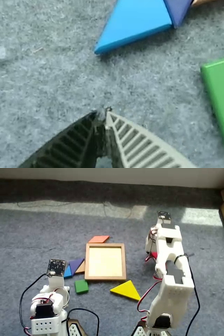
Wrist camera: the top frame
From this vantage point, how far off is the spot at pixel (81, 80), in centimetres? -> Close to 13.6 centimetres.
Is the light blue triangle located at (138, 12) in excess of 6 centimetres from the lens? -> yes
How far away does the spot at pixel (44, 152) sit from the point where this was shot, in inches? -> Roughly 4.0 inches from the viewpoint.
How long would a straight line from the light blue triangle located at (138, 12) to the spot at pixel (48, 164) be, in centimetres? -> ~6.8 centimetres
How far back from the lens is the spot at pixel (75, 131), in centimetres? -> Somewhere near 11.5 centimetres.
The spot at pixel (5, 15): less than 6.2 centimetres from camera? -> no
